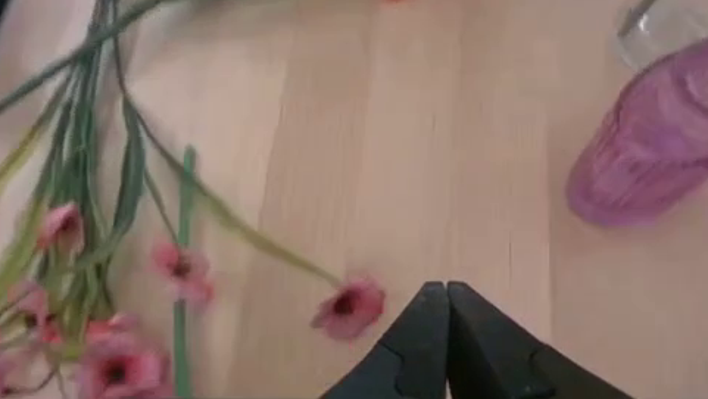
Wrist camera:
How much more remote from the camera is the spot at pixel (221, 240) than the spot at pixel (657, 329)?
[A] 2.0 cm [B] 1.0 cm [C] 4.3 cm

[C]

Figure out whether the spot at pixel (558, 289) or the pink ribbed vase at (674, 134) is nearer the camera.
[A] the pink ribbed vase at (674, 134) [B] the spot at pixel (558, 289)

[A]

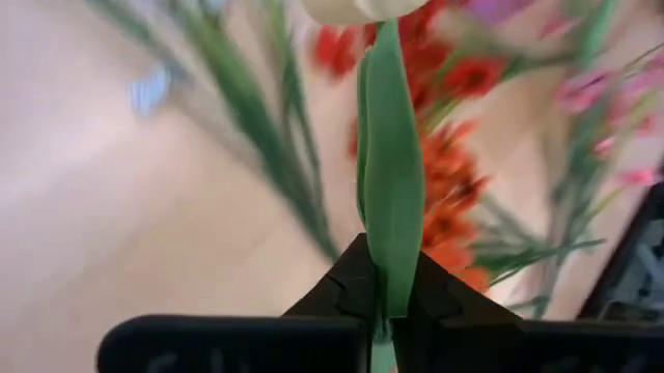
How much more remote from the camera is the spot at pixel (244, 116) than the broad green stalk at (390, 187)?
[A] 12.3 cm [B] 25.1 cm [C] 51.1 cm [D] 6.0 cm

[A]

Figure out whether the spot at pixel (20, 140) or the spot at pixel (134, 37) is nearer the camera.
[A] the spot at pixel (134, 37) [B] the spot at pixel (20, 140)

[B]

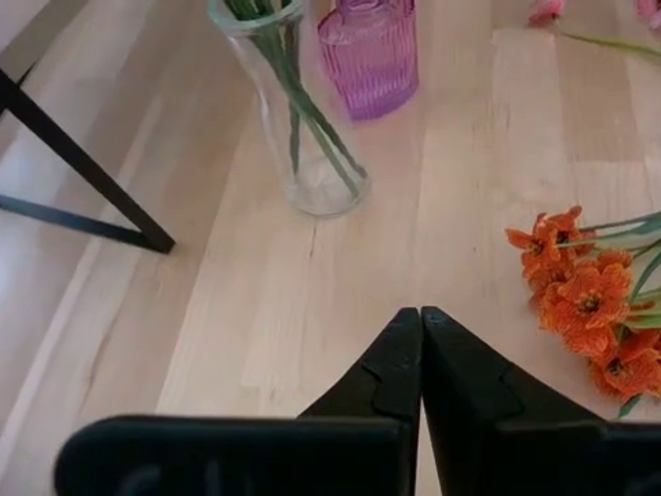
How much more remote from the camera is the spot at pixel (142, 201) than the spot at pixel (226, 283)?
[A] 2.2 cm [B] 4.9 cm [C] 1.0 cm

[B]

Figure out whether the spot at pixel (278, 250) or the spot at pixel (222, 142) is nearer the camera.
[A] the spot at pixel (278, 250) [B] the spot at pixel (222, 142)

[A]

